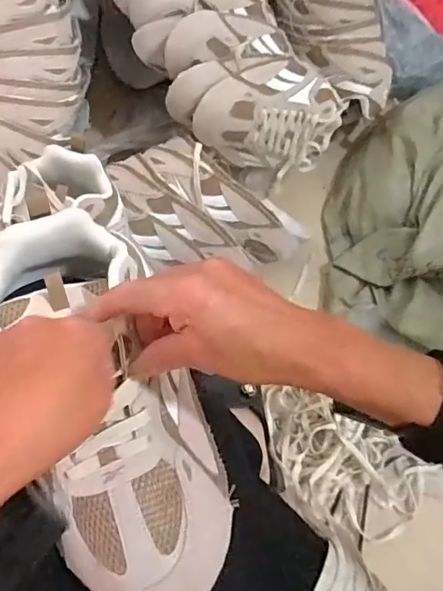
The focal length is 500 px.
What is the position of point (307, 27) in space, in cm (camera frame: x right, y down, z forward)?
(12.5, -39.5, 73.9)

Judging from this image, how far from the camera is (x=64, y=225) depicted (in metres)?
0.337

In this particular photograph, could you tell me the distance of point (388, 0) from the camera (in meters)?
0.810

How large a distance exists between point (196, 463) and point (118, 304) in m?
0.117

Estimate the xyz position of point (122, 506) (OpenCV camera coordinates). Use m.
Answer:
(-0.057, 0.120, 0.290)

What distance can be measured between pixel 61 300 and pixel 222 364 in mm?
119

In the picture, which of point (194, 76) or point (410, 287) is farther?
point (410, 287)

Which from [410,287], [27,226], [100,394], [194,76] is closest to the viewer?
[100,394]

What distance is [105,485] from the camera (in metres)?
0.292

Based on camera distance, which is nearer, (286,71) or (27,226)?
(27,226)

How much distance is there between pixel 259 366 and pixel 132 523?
117 millimetres

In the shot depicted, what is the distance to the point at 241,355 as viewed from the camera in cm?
26.7

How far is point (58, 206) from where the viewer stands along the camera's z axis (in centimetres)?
50.4

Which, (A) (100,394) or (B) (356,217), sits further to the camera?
(B) (356,217)

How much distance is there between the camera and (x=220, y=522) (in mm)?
316

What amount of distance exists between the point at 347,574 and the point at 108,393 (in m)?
0.212

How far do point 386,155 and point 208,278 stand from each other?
0.595m

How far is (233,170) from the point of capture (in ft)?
2.597

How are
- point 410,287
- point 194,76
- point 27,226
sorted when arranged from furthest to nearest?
1. point 410,287
2. point 194,76
3. point 27,226

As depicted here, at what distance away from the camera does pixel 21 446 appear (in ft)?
0.671

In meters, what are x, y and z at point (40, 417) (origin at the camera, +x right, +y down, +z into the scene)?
(-0.079, 0.053, 0.216)

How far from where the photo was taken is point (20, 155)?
610mm

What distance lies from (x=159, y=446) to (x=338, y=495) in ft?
1.464
